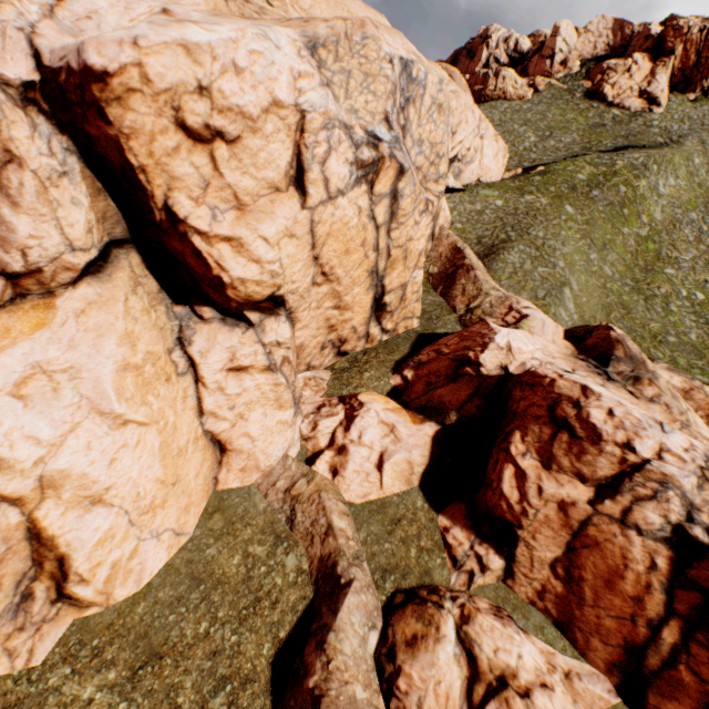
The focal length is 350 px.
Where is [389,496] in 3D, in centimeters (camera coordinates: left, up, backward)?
(-159, -651, -1620)

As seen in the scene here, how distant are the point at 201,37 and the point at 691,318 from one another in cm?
4092

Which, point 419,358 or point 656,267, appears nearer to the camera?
point 419,358

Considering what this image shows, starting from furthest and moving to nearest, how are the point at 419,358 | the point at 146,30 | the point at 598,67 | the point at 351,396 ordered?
the point at 598,67 → the point at 419,358 → the point at 351,396 → the point at 146,30

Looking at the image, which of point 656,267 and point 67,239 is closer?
point 67,239

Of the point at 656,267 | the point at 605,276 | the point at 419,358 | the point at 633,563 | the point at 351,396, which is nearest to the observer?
the point at 633,563

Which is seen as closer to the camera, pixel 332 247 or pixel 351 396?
pixel 332 247

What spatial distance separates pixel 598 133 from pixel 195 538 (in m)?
75.2

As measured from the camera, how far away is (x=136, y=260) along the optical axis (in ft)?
45.8

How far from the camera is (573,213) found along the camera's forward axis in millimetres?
35250

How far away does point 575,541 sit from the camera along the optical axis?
13156 mm

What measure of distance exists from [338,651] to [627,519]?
1094 cm

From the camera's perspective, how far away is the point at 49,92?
1063cm

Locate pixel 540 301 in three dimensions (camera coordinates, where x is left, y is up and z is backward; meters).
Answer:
(-14.34, 4.07, -27.39)

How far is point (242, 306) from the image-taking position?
14.8 m

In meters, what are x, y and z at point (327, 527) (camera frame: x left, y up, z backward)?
(1.09, -6.94, -14.19)

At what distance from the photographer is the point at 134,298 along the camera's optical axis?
13539 millimetres

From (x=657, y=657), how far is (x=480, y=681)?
6131 millimetres

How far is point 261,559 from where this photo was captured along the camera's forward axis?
13383mm

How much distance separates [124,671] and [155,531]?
3783 mm

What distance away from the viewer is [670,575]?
11.9 m

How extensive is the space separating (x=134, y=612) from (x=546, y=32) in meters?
113

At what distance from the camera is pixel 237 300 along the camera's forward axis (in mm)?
14367
